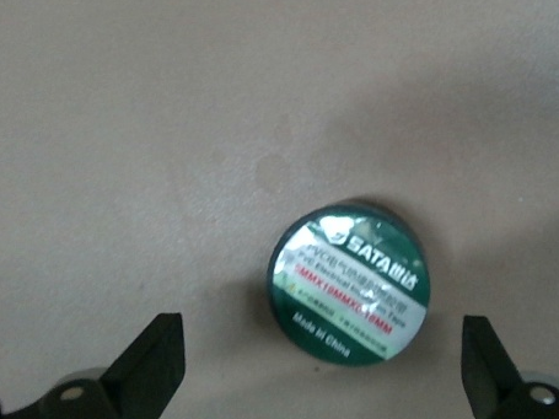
Prompt: How wide do my fingers need to spread to hold the round green-and-silver disc? Use mm.
Response: 50

Prompt: What's the depth of the round green-and-silver disc in this frame? Use mm.
Response: 144

